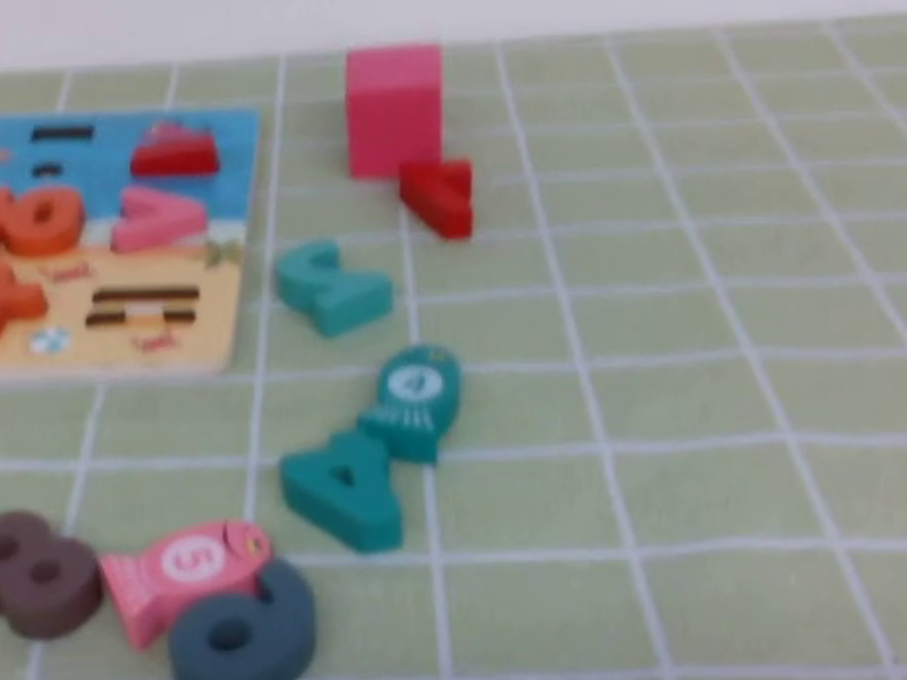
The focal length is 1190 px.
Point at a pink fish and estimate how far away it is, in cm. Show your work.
Pixel: (204, 560)
Opposite edges: (116, 605), (269, 542)
Size in the image = √((269 − 116)² + (605 − 542)²) = 165 px
Actual size ≈ 4.1 cm
Depth = focal length × actual size / size in the image = 1190 × 4.1 / 165 = 29.6 cm
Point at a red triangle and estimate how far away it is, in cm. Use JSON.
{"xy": [436, 188], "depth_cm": 42.4}
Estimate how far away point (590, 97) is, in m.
0.495
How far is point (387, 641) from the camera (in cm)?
28.2
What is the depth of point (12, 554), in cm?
30.1
